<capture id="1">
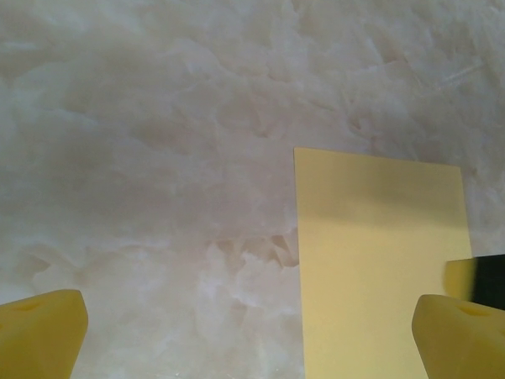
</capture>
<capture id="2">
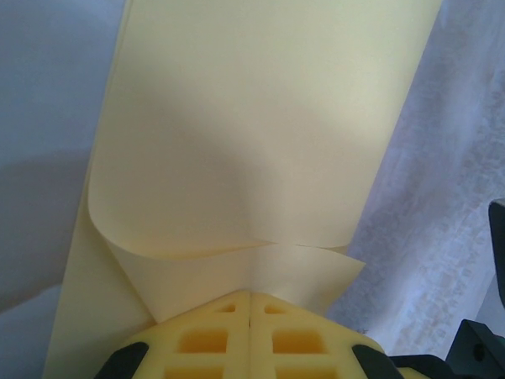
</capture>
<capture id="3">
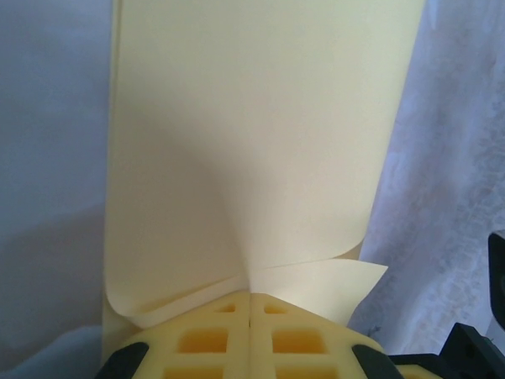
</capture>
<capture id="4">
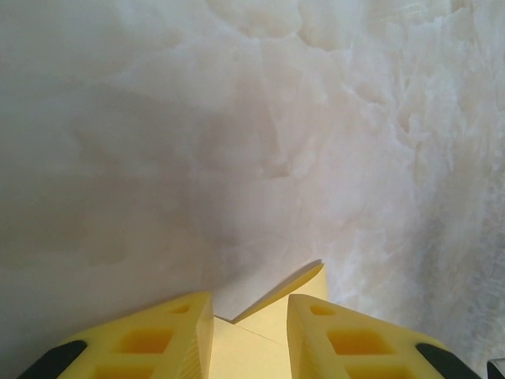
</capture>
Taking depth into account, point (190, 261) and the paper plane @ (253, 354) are 45 millimetres apart.
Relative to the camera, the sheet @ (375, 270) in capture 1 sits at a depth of 246 millimetres.
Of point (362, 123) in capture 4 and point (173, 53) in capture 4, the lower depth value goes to point (173, 53) in capture 4.
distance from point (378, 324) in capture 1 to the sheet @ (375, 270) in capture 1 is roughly 38 millimetres
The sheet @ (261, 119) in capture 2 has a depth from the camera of 77 millimetres.
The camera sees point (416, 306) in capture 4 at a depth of 201 millimetres.
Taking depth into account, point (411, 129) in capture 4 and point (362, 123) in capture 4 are 45 millimetres apart.
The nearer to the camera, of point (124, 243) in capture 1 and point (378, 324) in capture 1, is point (124, 243) in capture 1.
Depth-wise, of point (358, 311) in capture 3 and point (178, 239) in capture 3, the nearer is point (178, 239) in capture 3.
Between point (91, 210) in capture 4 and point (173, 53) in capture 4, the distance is 41 millimetres.
